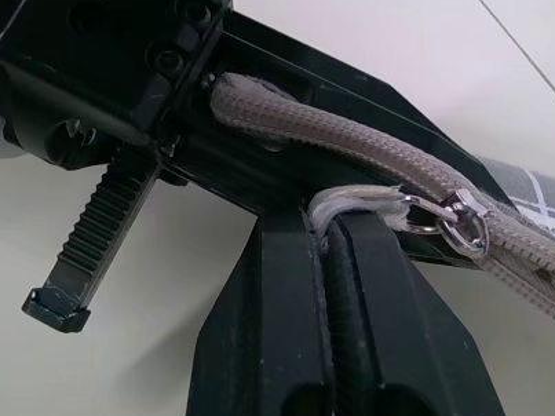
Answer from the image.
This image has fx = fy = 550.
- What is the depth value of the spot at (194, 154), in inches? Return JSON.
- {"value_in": 4.0}
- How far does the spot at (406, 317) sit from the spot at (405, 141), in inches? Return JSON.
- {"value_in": 1.7}
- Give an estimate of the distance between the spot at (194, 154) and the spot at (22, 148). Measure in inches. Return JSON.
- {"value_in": 1.6}
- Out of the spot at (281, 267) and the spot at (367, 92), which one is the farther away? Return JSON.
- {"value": "spot at (367, 92)"}
